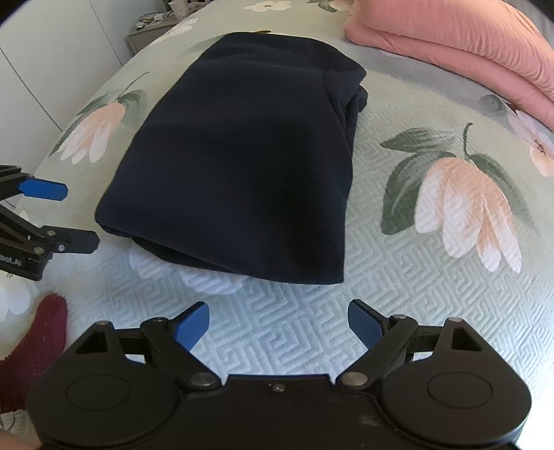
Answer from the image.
(1) What depth would a depth sensor at the camera report for pixel x=98, y=298? I need it in centimetres. Digits only.
Solution: 22.5
(2) What depth would a depth sensor at the camera report for pixel x=364, y=389? I need it in centimetres. Digits only.
Solution: 5.1
(3) What depth would a depth sensor at the camera report for pixel x=238, y=44? I need it in centimetres. Digits only.
Solution: 25.2
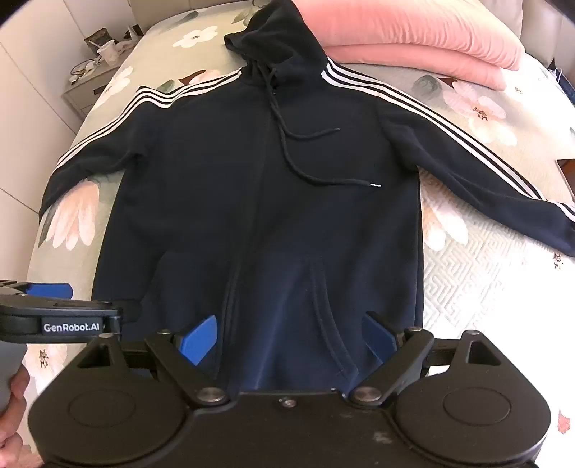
(4) What depth would a depth sensor at the camera report for pixel x=348, y=56? I need it in centimetres. Digits only.
Solution: 46.5
(5) What depth would a depth sensor at the camera report for pixel x=123, y=198? I need it in centimetres. Digits only.
Solution: 38.9
(6) What depth would a depth sensor at the camera report for pixel x=97, y=127? I need it in centimetres. Digits only.
Solution: 48.3
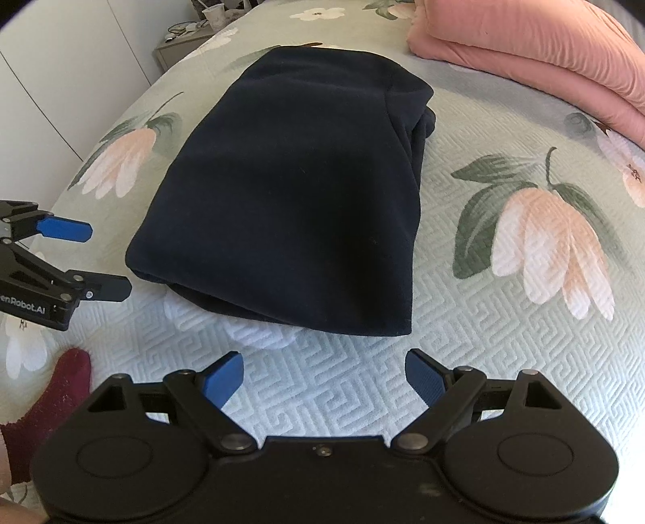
(7) What depth would a depth sensor at the camera report for pixel x=154, y=300? I need it in centimetres. Digits only.
Solution: 25.4
(8) What depth would a depth sensor at the camera report for pixel x=513, y=155? I need it in centimetres. Digits only.
Solution: 27.6
(9) What depth would a depth sensor at the camera report for pixel x=152, y=212? I need it in centimetres. Digits only.
Solution: 20.2
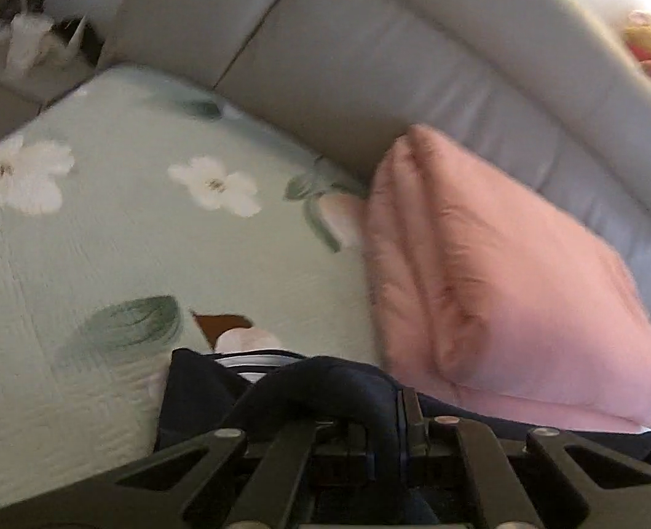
(10) What depth would a depth sensor at the camera report for pixel x=37, y=94? I need it in centimetres. Digits only.
Solution: 70.5
(11) What depth would a depth sensor at the camera report for pixel x=440, y=457? I need it in centimetres. Digits only.
Solution: 9.0
(12) What depth would a depth sensor at the camera report for pixel x=353, y=94? I need it in centimetres. Digits only.
Solution: 81.9
